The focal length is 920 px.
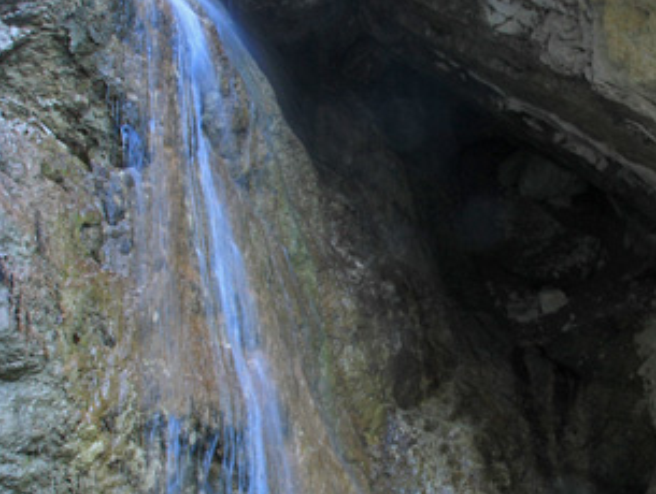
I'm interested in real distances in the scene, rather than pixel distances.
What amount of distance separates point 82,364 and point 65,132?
1663 millimetres

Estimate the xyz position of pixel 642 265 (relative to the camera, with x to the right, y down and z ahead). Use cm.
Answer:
(323, 19, 930)

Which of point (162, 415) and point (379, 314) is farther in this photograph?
point (379, 314)

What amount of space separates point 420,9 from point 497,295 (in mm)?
3388

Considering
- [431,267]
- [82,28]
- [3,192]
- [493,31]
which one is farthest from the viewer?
[431,267]

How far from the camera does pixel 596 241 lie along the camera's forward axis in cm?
985

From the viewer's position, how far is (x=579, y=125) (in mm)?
7546

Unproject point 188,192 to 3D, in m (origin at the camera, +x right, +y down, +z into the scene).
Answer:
(-0.96, -0.37, 6.47)

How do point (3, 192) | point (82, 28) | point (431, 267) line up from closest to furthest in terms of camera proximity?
point (3, 192) → point (82, 28) → point (431, 267)

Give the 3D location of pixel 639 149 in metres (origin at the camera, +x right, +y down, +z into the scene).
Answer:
(2.39, -0.74, 6.99)

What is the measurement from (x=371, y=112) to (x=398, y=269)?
2.01m

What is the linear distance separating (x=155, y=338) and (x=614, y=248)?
5757 millimetres

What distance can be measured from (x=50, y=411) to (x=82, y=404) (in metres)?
0.21

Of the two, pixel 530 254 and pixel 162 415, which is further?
pixel 530 254

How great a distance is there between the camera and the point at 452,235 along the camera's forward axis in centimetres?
1033

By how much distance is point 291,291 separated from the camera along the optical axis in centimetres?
729

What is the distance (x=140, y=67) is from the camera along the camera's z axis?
652cm

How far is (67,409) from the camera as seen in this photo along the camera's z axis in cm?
489

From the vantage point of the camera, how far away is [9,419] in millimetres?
4629

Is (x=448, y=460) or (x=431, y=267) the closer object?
(x=448, y=460)

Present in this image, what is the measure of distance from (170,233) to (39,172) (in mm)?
935

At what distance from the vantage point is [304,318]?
7312 mm

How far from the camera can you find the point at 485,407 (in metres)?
8.36
